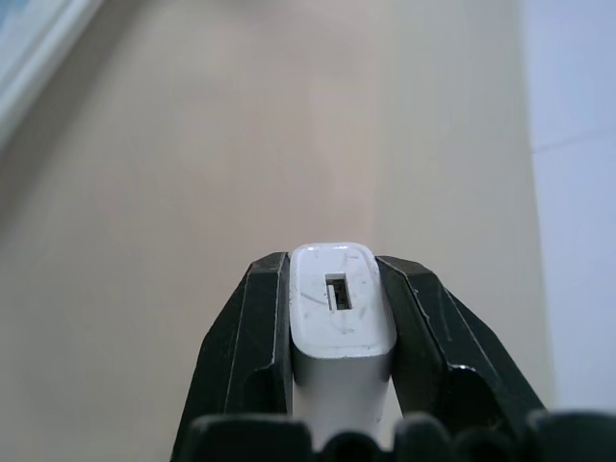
Checking: how far is point (136, 38) from the white charger at (340, 319) in millimeters?
~178 millimeters
What is the depth value of point (282, 406) in millimeters?
~63 millimeters
Is point (32, 59) nearer to the camera than the white charger at (340, 319), or the other way round?
the white charger at (340, 319)
Which object lies further away from the lens, point (316, 352) or point (22, 61)?
point (22, 61)
Camera-to-point (379, 420) range in millimeters?
~94 millimeters
